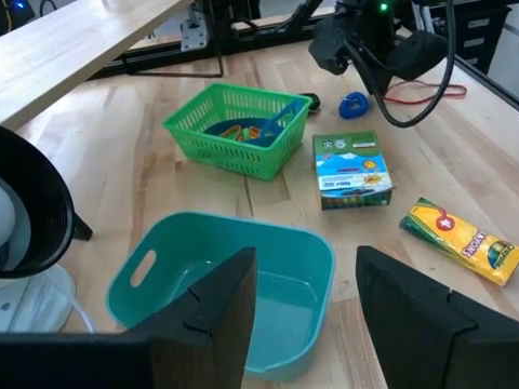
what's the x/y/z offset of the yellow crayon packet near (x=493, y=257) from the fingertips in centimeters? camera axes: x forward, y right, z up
16.9, 16.4, -2.9
